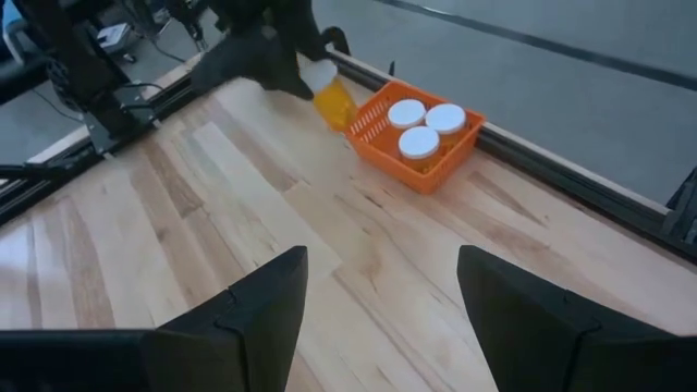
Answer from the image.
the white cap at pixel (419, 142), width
Looks like 4.5 cm.
